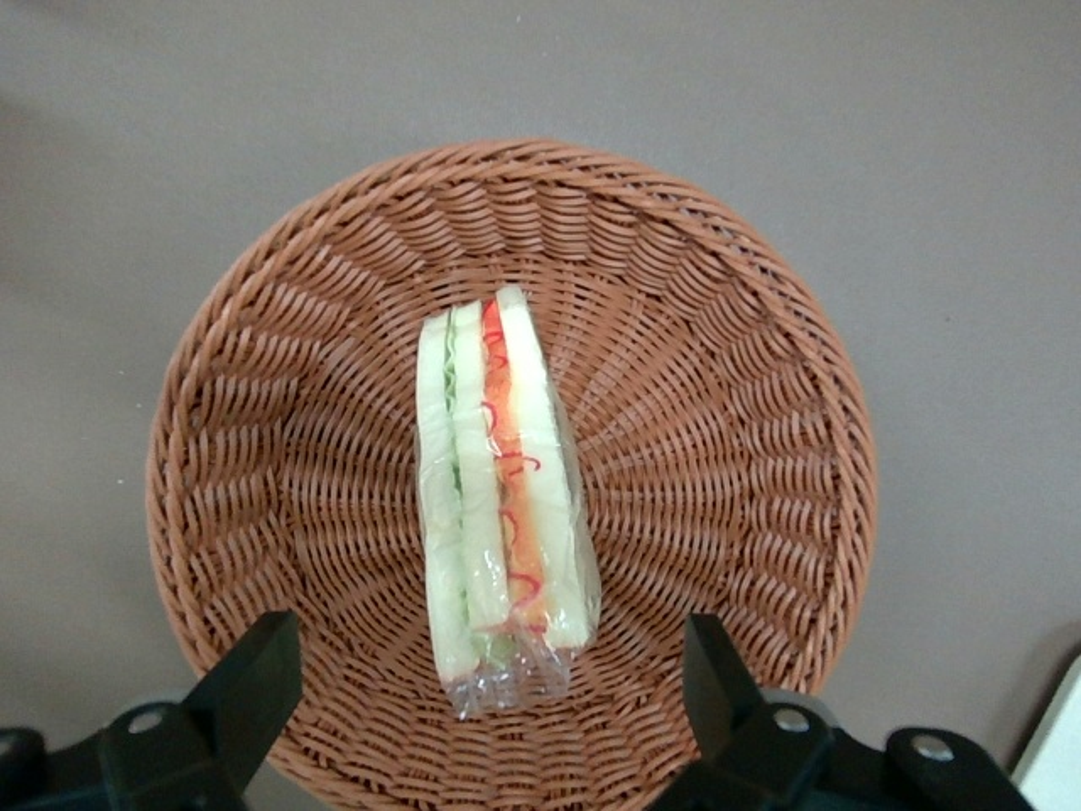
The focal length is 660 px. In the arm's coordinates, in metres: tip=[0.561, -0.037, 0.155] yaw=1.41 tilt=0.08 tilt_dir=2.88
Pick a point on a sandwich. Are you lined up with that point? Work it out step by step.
Sandwich: at (500, 507)
Where the gripper would land: (503, 576)
Gap right in the image ~ -0.001 m
Gap up in the image ~ 0.018 m
Image right, in the arm's axes = (cos(yaw), sin(yaw)) = (cos(1.41), sin(1.41)) = (0.160, 0.987)
Image up, in the arm's axes = (-sin(yaw), cos(yaw)) = (-0.987, 0.160)
Move = gap right * image right + gap up * image up = -0.001 * (0.160, 0.987) + 0.018 * (-0.987, 0.160) = (-0.018, 0.002) m
New position = tip + move = (0.561, -0.037) + (-0.018, 0.002) = (0.543, -0.035) m
Distance to move = sqrt((-0.018)**2 + 0.002**2) = 0.018 m
Lined up (within 0.02 m)? 0.018 < 0.02, so yes
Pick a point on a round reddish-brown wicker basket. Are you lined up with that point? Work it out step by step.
Round reddish-brown wicker basket: at (254, 374)
Where the gripper would land: (503, 576)
Gap right in the image ~ -0.108 m
Gap up in the image ~ 0.060 m
Image right, in the arm's axes = (cos(yaw), sin(yaw)) = (cos(1.41), sin(1.41)) = (0.160, 0.987)
Image up, in the arm's axes = (-sin(yaw), cos(yaw)) = (-0.987, 0.160)
Move = gap right * image right + gap up * image up = -0.108 * (0.160, 0.987) + 0.060 * (-0.987, 0.160) = (-0.076, -0.097) m
New position = tip + move = (0.561, -0.037) + (-0.076, -0.097) = (0.485, -0.134) m
Distance to move = sqrt((-0.076)**2 + (-0.097)**2) = 0.123 m
Lined up (within 0.02 m)? 0.123 >= 0.02, so no
